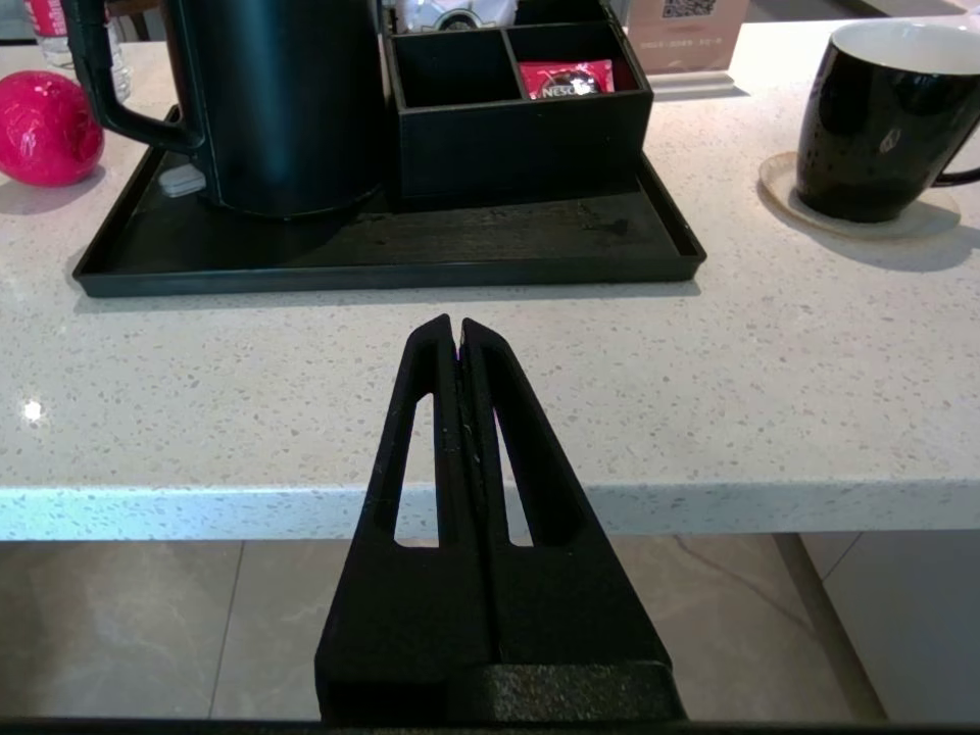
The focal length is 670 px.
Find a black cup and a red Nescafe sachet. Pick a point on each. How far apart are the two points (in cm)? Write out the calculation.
Black cup: at (913, 78), depth ~ 34.5 cm
Red Nescafe sachet: at (554, 78), depth ~ 46.4 cm
Offset in the image plane ~ 17.0 cm
Depth offset = 46.4 - 34.5 = 11.9 cm
Distance = sqrt(offset in the image plane**2 + depth offset**2) = sqrt(17.0**2 + 11.9**2) = 20.8 cm
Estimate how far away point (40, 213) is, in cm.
45.9
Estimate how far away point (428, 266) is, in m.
0.370
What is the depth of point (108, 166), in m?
0.505
